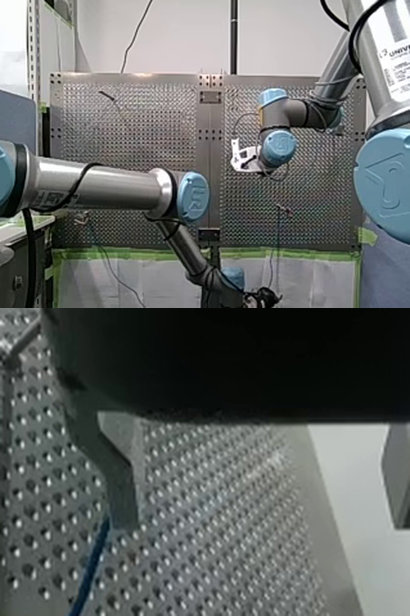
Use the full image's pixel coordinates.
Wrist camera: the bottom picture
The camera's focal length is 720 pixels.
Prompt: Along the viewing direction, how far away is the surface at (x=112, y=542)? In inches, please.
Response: In this image, the depth of the surface at (x=112, y=542) is roughly 18.4in.

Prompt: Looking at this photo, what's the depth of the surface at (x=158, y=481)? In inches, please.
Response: In this image, the depth of the surface at (x=158, y=481) is roughly 21.5in.

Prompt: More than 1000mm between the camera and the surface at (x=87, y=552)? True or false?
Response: False

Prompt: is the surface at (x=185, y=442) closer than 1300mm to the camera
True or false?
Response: True

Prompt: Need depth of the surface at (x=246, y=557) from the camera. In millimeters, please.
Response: From the lens, the surface at (x=246, y=557) is about 585mm away.

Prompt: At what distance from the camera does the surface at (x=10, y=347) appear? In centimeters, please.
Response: Relative to the camera, the surface at (x=10, y=347) sits at a depth of 49.4cm.

